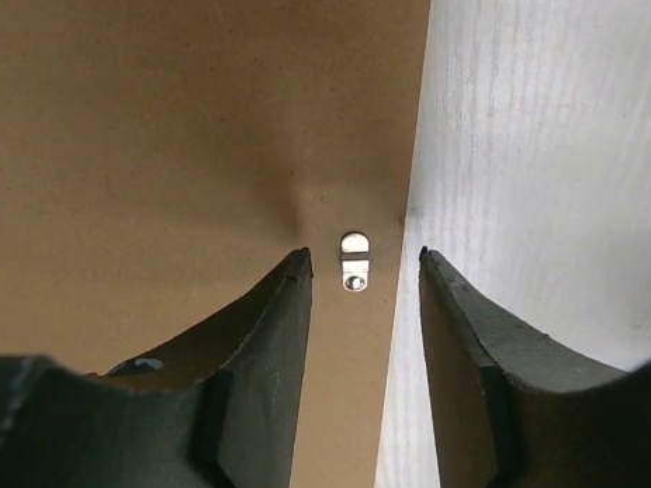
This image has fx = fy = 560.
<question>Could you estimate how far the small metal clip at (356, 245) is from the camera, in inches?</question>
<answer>6.3 in.</answer>
